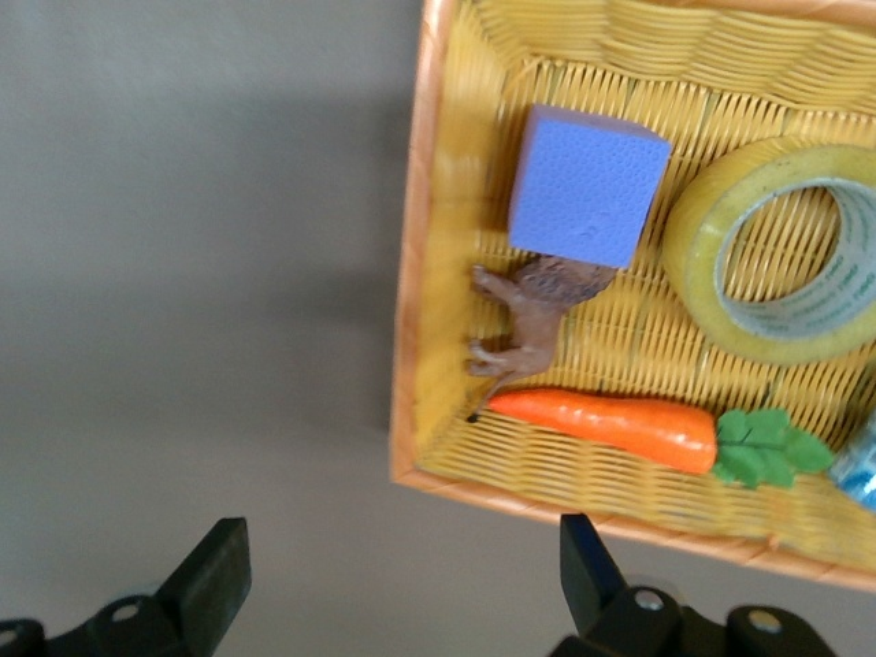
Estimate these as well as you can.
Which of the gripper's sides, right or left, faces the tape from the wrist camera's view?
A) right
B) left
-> A
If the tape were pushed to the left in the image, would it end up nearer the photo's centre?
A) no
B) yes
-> B
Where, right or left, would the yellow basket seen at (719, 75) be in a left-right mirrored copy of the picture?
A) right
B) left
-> B
